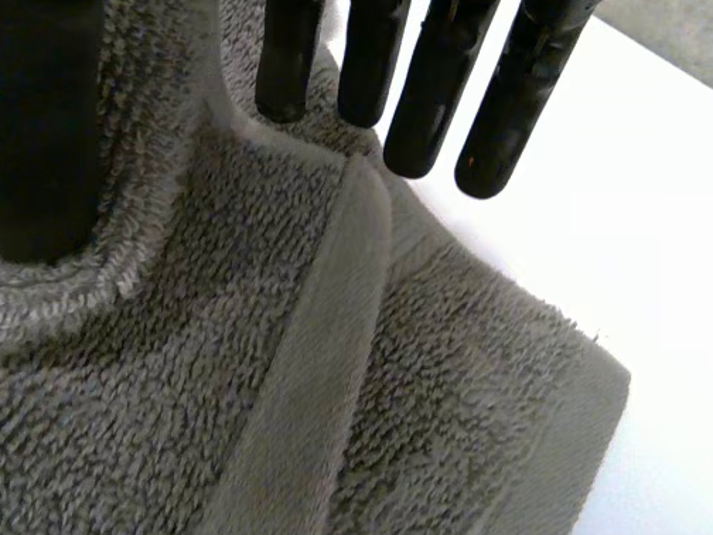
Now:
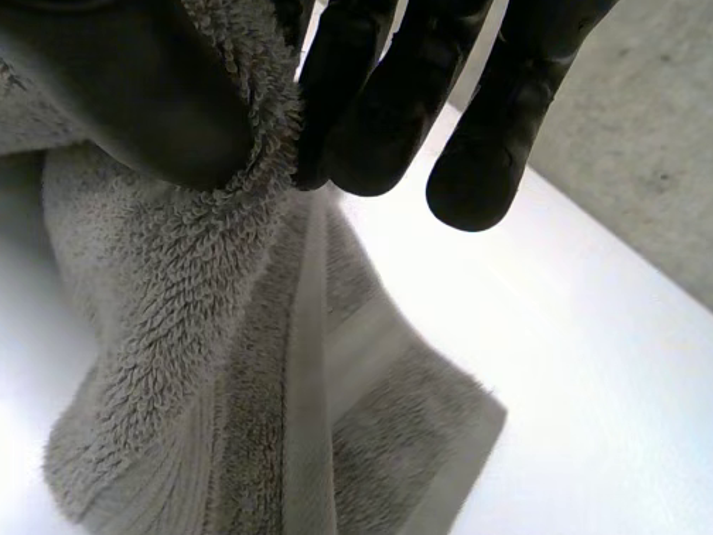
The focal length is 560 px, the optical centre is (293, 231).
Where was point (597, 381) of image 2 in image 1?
out of view
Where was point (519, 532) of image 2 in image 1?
out of view
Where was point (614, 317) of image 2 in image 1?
out of view
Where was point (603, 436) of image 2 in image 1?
out of view
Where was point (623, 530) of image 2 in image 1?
out of view
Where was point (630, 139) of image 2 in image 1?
out of view
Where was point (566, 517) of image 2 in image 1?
out of view
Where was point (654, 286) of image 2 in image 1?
out of view
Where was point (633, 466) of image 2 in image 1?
out of view
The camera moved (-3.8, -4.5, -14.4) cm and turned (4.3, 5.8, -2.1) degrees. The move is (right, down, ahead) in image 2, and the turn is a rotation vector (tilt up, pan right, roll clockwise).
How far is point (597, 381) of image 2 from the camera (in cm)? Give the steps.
Match in image 1: out of view, so can't triangulate
Depth by eye ≈ 38.5 cm
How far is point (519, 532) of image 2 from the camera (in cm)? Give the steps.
Match in image 1: out of view, so can't triangulate
Depth by eye ≈ 27.0 cm
